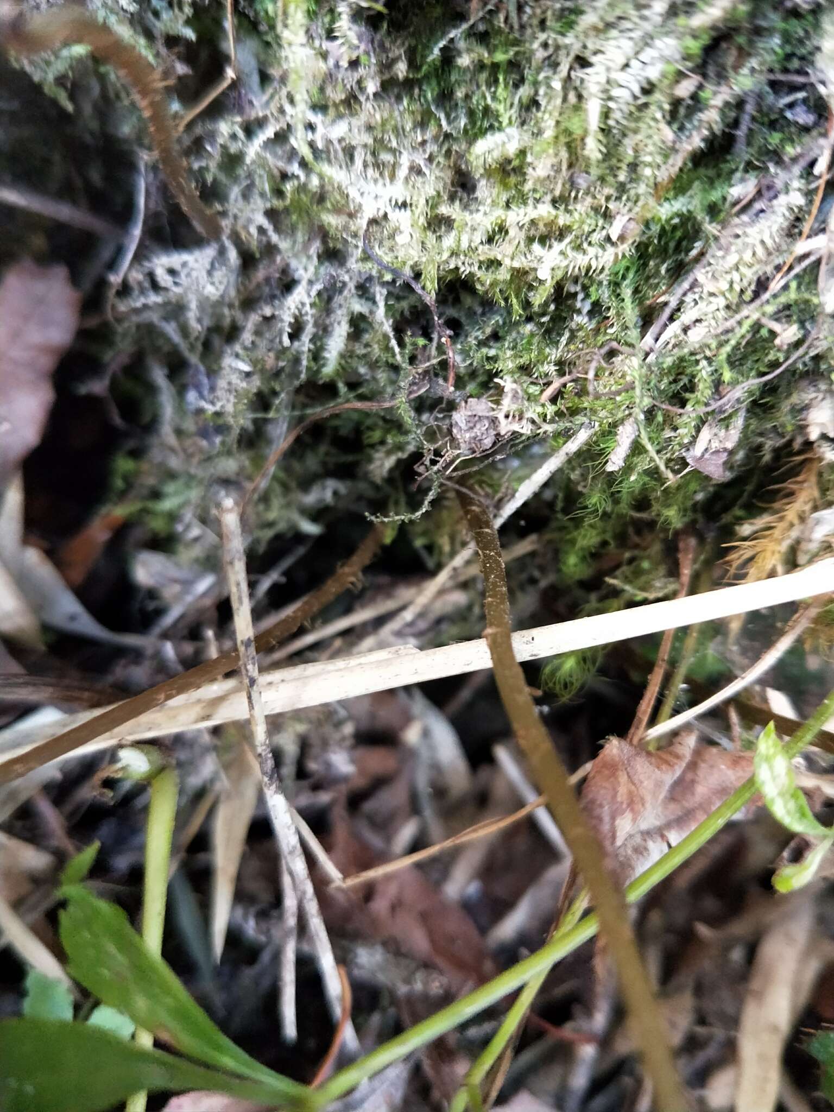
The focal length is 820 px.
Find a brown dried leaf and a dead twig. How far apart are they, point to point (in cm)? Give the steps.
Brown dried leaf: at (655, 796), depth ≈ 11.3 cm
Dead twig: at (273, 783), depth ≈ 11.3 cm
Gap in the image plane ≈ 5.3 cm
Depth gap = 11.3 − 11.3 = 0.0 cm
Total distance = √(gap in the image plane² + depth gap²) = √(5.3² + 0.0²) = 5.3 cm
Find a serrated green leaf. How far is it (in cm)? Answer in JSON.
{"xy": [149, 990], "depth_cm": 9.6}
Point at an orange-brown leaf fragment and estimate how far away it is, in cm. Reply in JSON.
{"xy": [404, 914], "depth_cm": 12.7}
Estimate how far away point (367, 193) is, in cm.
10.4
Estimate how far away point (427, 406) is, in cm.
12.4
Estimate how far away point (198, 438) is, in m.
0.135
